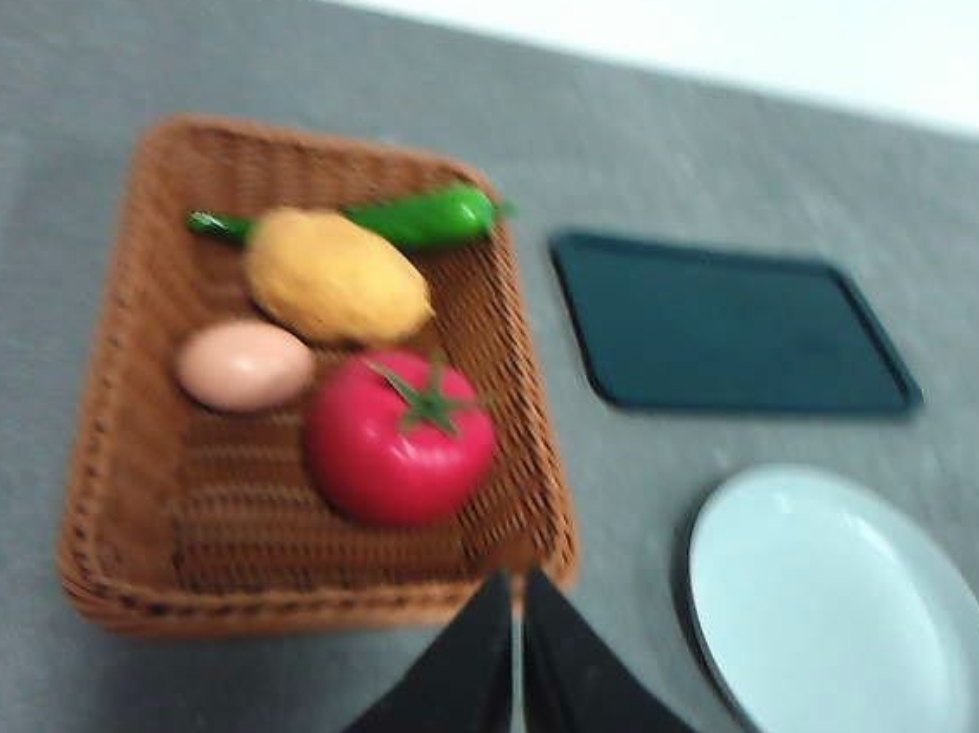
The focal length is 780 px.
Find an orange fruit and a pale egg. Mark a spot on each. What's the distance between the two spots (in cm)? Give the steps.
Orange fruit: pixel (336, 275), depth ≈ 38.4 cm
Pale egg: pixel (241, 367), depth ≈ 35.7 cm
Difference in the image plane ≈ 5.9 cm
Depth difference = 38.4 − 35.7 = 2.7 cm
Straight-line distance = √(difference in the image plane² + depth difference²) = √(5.9² + 2.7²) = 6.5 cm
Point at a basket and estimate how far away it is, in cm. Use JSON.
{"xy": [144, 559], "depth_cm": 31.3}
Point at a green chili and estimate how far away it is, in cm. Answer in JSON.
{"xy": [422, 215], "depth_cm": 43.9}
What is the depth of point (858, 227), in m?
0.731
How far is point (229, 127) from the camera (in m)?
0.431
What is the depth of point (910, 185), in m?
0.820
